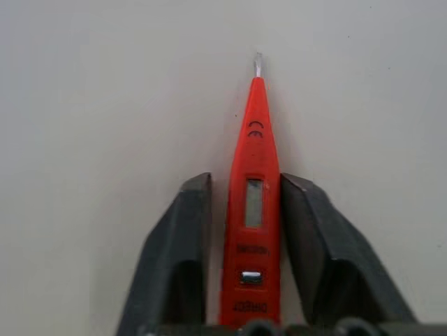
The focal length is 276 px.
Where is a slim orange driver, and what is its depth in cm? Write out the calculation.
Location: (252, 209)
Edges: (229, 189), (279, 192)
Apparent span = √((279 - 229)² + (192 - 189)²) = 50 px
Actual span ≈ 1.7 cm
Distance = focal length × actual span / apparent span = 276 × 1.7 / 50 = 9.4 cm
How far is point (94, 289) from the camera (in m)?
0.089
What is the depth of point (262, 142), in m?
0.101
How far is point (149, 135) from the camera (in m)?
0.105
